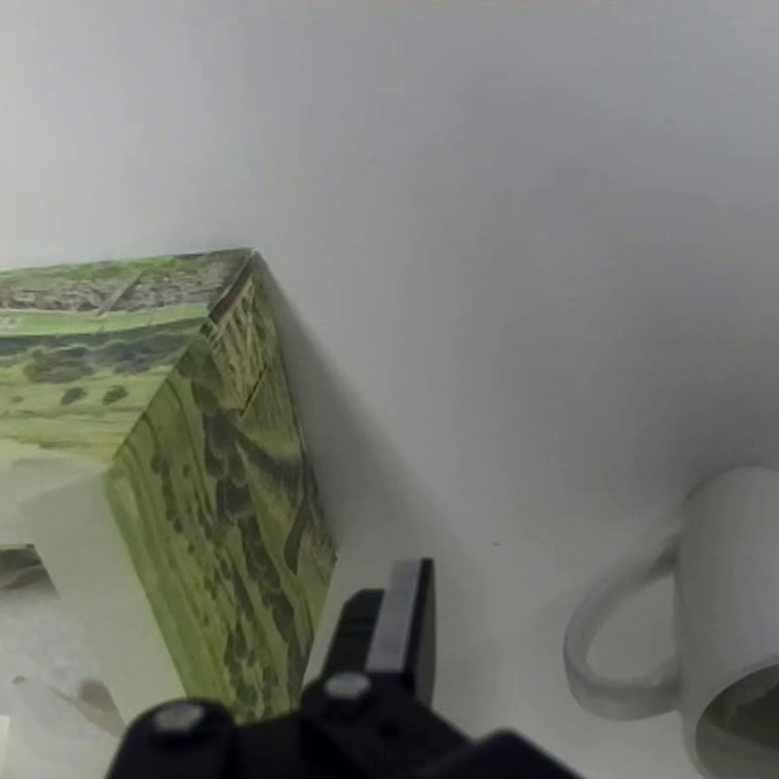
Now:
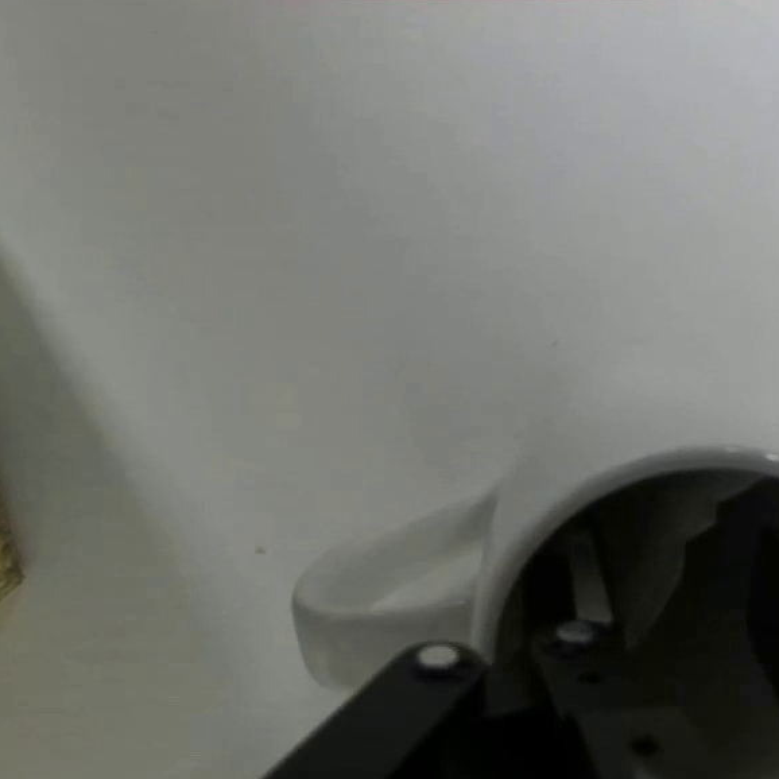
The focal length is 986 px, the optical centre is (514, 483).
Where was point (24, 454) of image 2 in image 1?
[341, 487]
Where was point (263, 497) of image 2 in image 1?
[502, 514]
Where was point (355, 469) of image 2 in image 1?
[567, 499]
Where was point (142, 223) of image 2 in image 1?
[434, 352]
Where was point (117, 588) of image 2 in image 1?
[398, 564]
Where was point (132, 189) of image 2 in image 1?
[429, 331]
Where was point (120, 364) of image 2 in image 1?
[411, 435]
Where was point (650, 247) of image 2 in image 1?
out of view
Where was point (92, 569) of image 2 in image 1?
[381, 553]
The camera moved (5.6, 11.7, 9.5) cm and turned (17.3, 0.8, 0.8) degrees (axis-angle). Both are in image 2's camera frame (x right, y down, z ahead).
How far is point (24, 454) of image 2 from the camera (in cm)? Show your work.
In image 1: (341, 487)
Lens distortion: small
With the camera's turn undone = (341, 487) rotated by (-17.3, -0.8, -0.8) degrees = (320, 798)
Shift in y = 798 − 454 = 344 px
Pixels from centre = 798 − 483 = 315 px
Depth = (focal length × move down − pixels from centre × move ahead) / shift = (986 × 11.7 − 315 × 9.5) / 344 = (11536.2 − 2992.5) / 344 = 8543.7 / 344 = 24.8 cm
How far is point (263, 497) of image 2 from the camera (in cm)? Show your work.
In image 1: (502, 514)
Lens distortion: small
With the camera's turn undone = (502, 514) rotated by (-17.3, -0.8, -0.8) degrees = (490, 825)
Shift in y = 825 − 497 = 328 px
Pixels from centre = 825 − 483 = 342 px
Depth = (focal length × move down − pixels from centre × move ahead) / shift = (986 × 11.7 − 342 × 9.5) / 328 = (11536.2 − 3249) / 328 = 8287.2 / 328 = 25.3 cm
